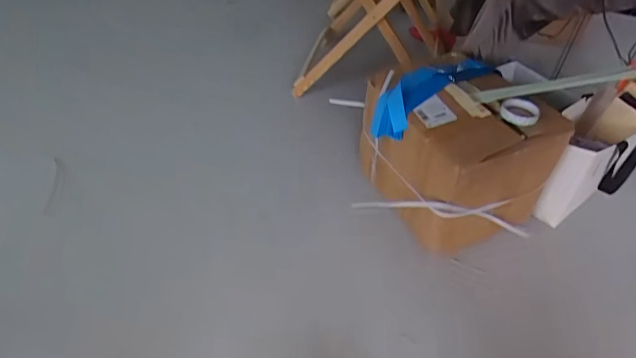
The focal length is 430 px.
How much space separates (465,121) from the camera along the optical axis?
1022mm

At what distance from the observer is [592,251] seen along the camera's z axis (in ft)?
4.028

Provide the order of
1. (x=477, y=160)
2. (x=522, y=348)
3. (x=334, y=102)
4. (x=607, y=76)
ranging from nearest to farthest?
(x=477, y=160) < (x=607, y=76) < (x=522, y=348) < (x=334, y=102)

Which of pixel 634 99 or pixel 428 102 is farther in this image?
pixel 634 99

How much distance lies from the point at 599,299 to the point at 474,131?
657mm

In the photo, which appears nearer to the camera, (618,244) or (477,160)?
(477,160)

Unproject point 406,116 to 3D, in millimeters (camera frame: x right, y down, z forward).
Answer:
(219, -155, 1046)

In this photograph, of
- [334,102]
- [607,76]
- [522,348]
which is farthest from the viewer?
[334,102]

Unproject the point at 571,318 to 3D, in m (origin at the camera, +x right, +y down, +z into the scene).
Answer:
(0.696, 0.384, 1.168)

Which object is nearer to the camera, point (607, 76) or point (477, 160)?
point (477, 160)

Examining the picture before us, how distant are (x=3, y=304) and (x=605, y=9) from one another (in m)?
1.864

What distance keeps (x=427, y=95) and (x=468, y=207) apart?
0.296 meters

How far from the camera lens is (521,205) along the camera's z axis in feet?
3.523

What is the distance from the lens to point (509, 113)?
0.981 meters

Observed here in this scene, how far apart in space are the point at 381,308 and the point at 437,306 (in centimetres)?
20.5

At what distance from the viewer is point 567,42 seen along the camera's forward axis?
162.0 centimetres

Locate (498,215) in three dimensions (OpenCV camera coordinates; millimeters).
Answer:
(455, 91, 1071)

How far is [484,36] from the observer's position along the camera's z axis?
127.5cm

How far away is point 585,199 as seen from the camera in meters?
1.210

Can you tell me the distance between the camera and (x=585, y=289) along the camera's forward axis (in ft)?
3.935

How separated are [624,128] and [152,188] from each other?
5.382 ft

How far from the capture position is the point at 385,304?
4.224 ft

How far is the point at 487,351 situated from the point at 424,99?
2.261 ft
